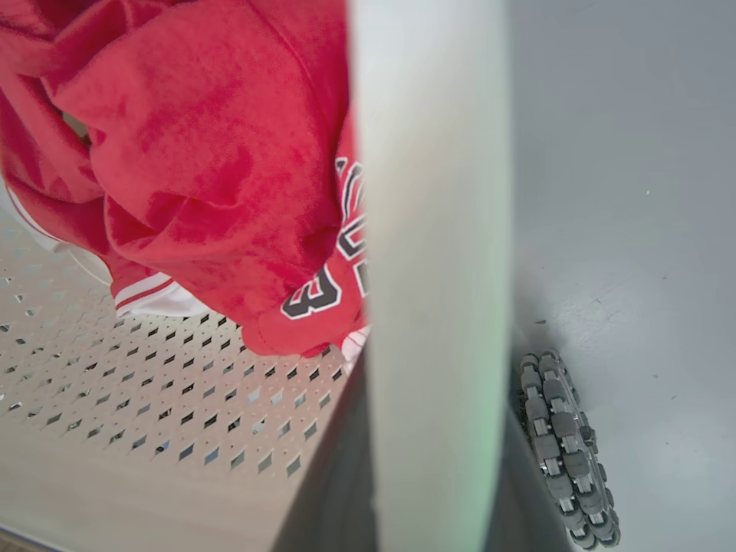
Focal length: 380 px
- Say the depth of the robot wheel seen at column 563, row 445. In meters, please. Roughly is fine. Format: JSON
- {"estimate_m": 0.29}
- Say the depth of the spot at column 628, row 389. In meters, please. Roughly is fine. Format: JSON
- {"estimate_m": 0.42}
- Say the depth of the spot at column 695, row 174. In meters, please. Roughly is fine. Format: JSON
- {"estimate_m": 0.34}
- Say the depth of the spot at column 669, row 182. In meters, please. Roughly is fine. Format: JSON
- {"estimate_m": 0.35}
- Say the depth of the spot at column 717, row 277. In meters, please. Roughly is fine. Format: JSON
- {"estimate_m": 0.35}
